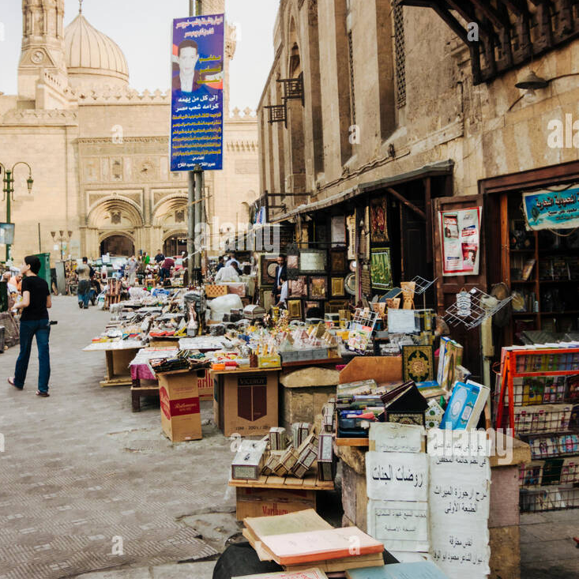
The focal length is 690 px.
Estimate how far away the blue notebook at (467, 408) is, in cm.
363.3
